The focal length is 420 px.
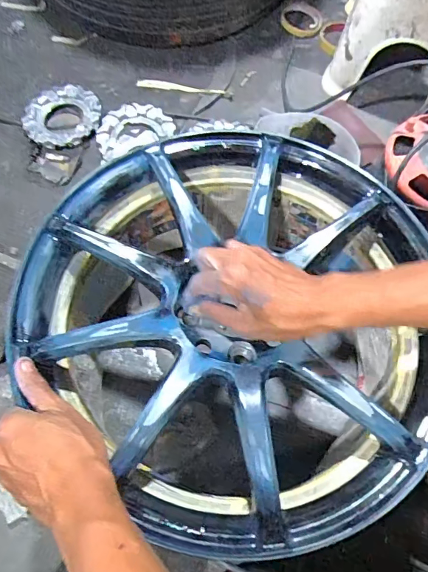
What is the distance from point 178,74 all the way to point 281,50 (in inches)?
8.05

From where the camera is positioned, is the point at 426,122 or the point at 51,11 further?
the point at 51,11

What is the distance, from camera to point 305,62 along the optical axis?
2.688 ft

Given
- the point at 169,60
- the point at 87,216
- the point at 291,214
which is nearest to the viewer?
the point at 87,216

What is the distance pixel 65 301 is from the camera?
1.490ft

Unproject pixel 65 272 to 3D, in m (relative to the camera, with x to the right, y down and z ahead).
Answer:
(-0.161, -0.015, 0.459)

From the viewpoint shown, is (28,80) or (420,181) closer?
(420,181)

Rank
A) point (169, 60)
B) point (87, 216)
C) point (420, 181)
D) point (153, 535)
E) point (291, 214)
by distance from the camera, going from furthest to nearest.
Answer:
1. point (169, 60)
2. point (420, 181)
3. point (291, 214)
4. point (87, 216)
5. point (153, 535)

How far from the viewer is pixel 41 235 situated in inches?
17.06

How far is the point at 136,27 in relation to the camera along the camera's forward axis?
0.763 m

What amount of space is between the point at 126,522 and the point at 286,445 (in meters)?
0.366

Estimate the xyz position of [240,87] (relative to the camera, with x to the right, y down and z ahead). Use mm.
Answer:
(48, -364, 776)

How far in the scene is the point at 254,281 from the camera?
0.369 m

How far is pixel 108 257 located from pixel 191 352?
13.1 centimetres

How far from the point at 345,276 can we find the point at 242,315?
99 millimetres

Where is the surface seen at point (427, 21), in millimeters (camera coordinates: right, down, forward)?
(318, -393, 630)

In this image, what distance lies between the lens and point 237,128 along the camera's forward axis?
0.749 m

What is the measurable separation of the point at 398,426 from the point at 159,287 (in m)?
0.256

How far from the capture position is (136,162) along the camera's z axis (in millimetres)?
490

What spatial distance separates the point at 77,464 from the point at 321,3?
94.9 centimetres

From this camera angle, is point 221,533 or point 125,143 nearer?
point 221,533

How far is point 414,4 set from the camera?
2.019 ft

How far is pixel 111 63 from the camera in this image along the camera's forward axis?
2.607ft
